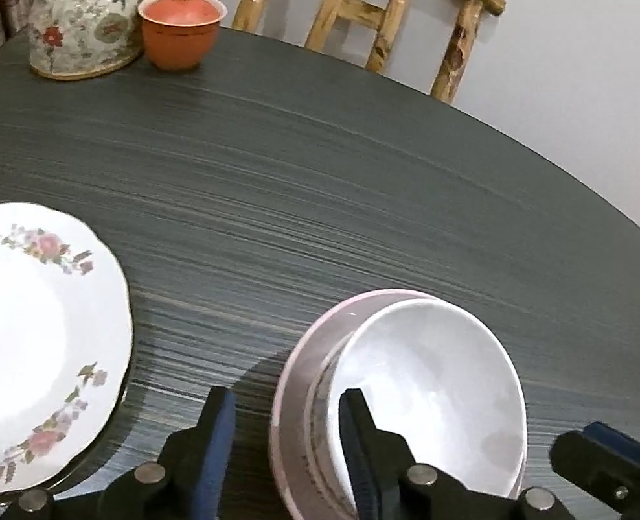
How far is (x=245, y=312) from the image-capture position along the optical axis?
264 millimetres

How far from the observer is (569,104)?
62.1 cm

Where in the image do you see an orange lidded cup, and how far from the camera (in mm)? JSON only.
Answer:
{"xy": [182, 28], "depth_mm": 311}

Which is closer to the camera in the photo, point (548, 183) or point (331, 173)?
point (331, 173)

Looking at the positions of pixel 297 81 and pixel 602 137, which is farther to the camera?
pixel 602 137

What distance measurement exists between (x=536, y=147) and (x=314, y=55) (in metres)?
0.523

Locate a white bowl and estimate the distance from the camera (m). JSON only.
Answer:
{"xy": [428, 401], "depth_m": 0.203}

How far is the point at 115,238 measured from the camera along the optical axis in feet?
0.844

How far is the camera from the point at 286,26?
63.8 centimetres

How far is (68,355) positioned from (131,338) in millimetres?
45

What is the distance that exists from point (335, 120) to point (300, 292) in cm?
21.2

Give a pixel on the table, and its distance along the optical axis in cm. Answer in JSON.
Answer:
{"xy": [292, 181], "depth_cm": 33.9}

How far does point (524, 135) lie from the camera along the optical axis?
2.332ft

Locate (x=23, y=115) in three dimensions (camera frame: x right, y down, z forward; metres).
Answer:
(-0.275, -0.146, 0.282)

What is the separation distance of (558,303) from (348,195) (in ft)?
0.891

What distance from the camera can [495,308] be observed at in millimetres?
350

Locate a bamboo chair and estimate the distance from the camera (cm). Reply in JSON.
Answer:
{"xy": [362, 13], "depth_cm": 53.6}

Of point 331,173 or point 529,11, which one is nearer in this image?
point 331,173

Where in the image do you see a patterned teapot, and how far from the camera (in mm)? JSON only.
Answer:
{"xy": [85, 19], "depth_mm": 276}

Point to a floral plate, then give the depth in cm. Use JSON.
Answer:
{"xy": [7, 343], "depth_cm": 17.8}

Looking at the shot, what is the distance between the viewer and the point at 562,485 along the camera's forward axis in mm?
281

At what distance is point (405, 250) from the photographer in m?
0.345

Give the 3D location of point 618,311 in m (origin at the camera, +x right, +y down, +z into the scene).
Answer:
(0.434, 0.063, 0.451)
